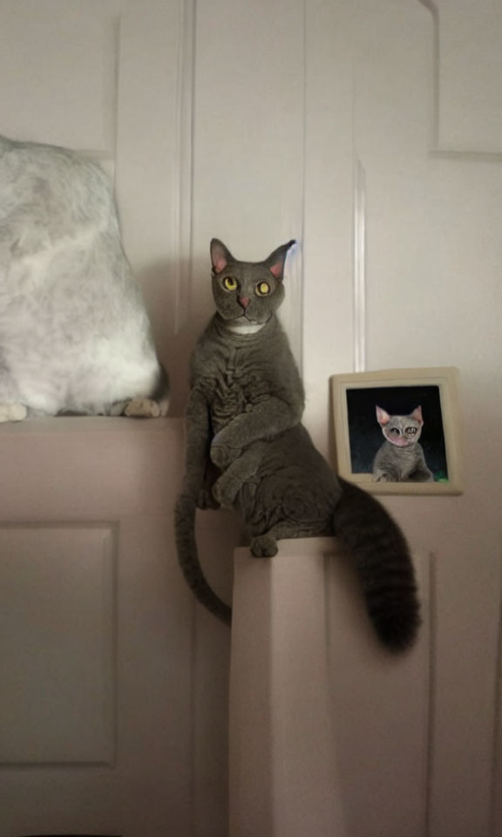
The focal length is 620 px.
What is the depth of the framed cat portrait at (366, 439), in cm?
120.7
